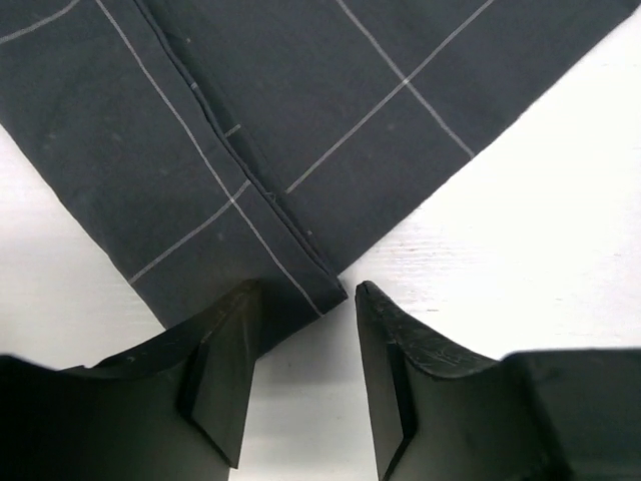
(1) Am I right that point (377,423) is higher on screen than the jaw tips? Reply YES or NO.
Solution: NO
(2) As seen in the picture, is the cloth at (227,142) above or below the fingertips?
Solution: above
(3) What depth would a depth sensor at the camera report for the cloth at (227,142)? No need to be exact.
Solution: 15 cm
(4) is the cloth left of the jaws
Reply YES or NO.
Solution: YES
